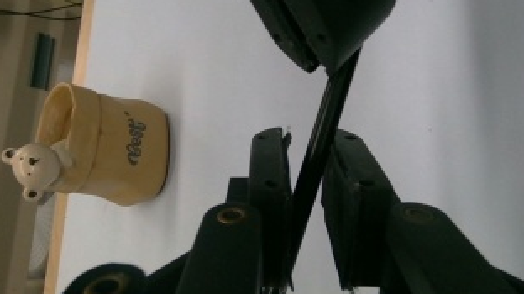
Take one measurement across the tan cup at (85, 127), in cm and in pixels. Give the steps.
Actual size ≈ 7.1 cm
Edges: (83, 192), (87, 90)
Size in pixels = √((87 − 83)² + (192 − 90)²) = 102 px
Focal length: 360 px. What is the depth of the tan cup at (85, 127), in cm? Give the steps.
Distance from the camera = focal length × actual size ÷ size in pixels = 360 × 7.1 ÷ 102 = 25.1 cm
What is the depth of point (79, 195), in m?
0.390
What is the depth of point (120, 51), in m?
0.383
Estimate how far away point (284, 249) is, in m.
0.075
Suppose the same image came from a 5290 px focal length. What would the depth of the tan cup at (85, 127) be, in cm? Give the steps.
Distance from the camera = focal length × actual size ÷ size in pixels = 5290 × 7.1 ÷ 102 = 368.2 cm
